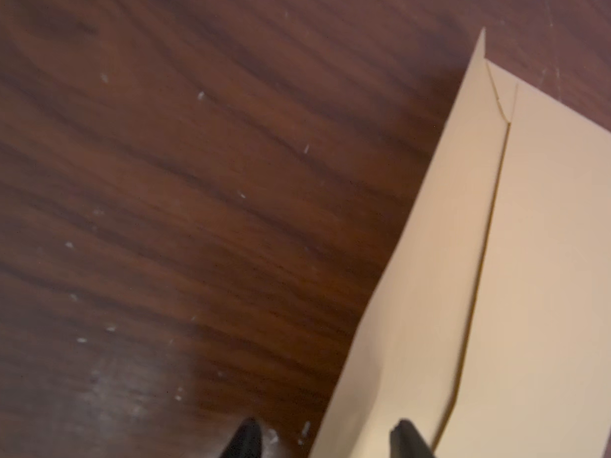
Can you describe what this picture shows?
A tan paper envelope lies on a dark brown wood-grain surface dotted with small pale marks, with the dark tips of a gripper at the bottom edge.
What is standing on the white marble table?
The table is dark brown wood grain, not white marble, and a paper envelope lies on it.
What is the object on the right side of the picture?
It looks like a tan paper envelope with its flap open.
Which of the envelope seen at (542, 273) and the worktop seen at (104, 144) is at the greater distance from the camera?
The envelope.
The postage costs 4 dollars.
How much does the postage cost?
The postage costs 4 dollars.
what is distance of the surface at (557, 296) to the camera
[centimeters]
Around 12.7 centimetres.
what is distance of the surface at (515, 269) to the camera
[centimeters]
Around 12.2 centimetres.
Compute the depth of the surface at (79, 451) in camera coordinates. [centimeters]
Around 9.9 centimetres.
